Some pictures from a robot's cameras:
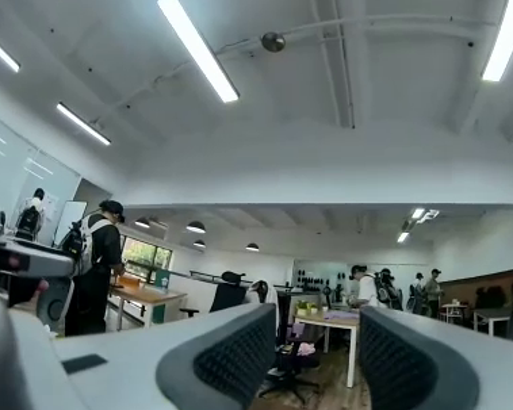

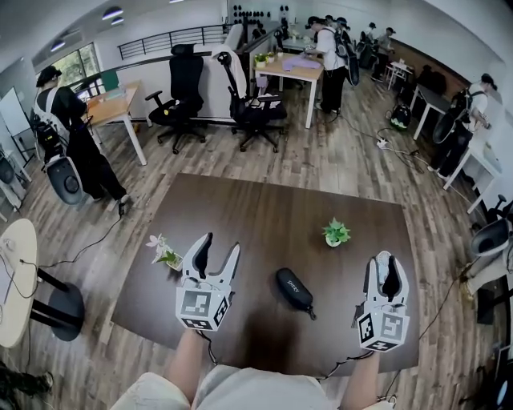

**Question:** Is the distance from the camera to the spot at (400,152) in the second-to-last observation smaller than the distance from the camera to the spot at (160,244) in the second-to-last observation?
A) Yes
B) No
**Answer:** A) Yes

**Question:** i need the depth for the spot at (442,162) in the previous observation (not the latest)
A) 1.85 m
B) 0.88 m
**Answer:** A) 1.85 m

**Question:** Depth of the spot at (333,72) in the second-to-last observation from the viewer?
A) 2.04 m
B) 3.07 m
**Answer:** A) 2.04 m

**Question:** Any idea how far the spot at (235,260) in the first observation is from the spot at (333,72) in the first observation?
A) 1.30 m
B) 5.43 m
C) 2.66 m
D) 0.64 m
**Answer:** B) 5.43 m

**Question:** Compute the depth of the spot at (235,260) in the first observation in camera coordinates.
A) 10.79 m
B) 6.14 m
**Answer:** B) 6.14 m

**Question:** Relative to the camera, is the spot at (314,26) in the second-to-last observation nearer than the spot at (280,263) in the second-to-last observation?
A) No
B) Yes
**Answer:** B) Yes

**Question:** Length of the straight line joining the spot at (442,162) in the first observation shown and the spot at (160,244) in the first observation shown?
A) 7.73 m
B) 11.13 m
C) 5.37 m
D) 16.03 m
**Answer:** A) 7.73 m

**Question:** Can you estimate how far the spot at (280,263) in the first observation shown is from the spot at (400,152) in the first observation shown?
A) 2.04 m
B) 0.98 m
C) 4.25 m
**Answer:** C) 4.25 m

